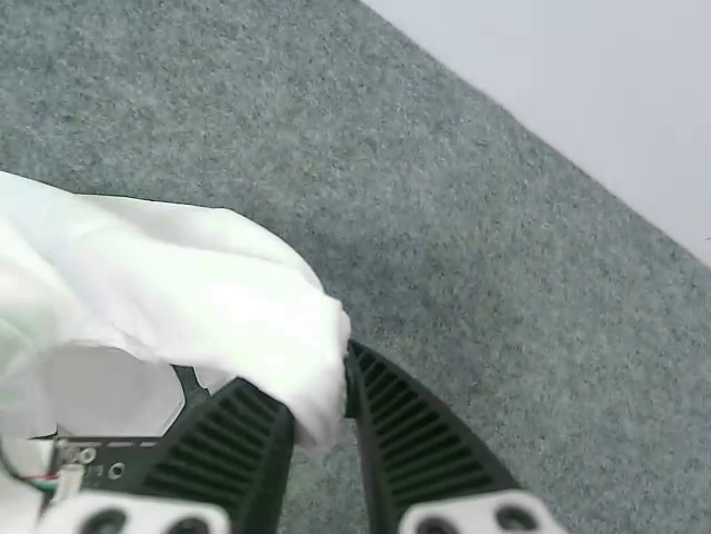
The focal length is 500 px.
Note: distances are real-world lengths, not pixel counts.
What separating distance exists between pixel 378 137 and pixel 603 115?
0.170 m

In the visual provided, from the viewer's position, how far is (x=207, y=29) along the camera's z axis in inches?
12.90

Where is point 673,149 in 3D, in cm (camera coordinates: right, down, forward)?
(22.8, -8.8, 37.3)

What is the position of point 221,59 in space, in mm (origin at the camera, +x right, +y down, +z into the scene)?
(-94, -135, 328)

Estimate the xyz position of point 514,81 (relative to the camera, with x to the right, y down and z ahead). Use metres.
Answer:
(0.113, -0.141, 0.383)

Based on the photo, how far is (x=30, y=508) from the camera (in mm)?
138

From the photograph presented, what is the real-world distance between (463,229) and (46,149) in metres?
0.270

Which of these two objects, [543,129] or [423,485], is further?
[543,129]

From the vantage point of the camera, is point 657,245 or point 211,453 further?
point 657,245

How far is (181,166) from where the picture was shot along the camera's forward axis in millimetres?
305

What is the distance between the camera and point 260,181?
322 millimetres

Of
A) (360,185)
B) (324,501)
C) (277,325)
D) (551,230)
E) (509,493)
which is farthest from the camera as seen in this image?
(551,230)

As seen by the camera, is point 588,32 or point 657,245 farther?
point 657,245

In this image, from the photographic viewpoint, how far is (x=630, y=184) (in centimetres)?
41.8

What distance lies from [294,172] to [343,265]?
69 millimetres

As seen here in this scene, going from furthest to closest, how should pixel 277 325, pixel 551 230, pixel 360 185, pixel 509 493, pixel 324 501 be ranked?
pixel 551 230 > pixel 360 185 > pixel 324 501 > pixel 277 325 > pixel 509 493

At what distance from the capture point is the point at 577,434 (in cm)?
37.7

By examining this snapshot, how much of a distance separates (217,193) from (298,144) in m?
0.065

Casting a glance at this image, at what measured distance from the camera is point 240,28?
33.6 centimetres

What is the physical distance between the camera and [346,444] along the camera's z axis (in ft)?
1.018

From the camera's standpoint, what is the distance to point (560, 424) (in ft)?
1.222

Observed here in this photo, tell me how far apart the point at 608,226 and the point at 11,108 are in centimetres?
43.3

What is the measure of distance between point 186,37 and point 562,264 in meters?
0.319
